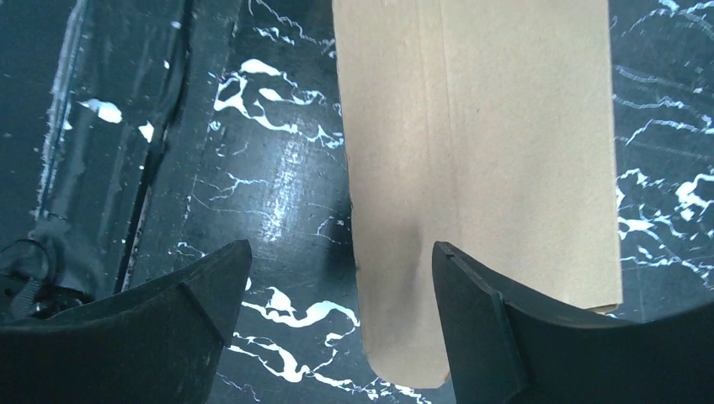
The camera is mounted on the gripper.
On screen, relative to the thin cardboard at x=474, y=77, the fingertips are lower.
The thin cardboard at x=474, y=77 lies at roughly 16.9 cm from the camera.
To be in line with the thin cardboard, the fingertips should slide 6.3 cm right.
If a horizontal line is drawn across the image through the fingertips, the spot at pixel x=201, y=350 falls below it.
